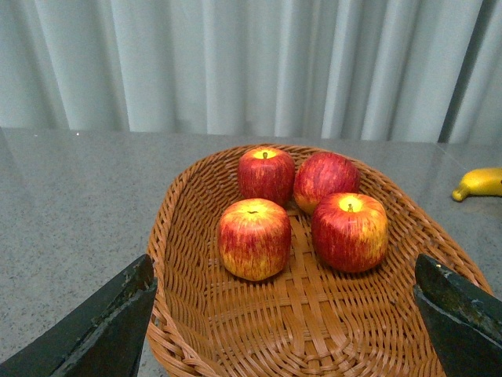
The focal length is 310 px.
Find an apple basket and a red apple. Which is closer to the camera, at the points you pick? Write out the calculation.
Apple basket: at (314, 320), depth: about 24.7 cm
Red apple: at (265, 169), depth: about 33.7 cm
Comparison: 24.7 < 33.7
Closer: apple basket
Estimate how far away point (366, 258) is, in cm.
26.5
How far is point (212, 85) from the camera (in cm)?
59.9
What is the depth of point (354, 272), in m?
0.279
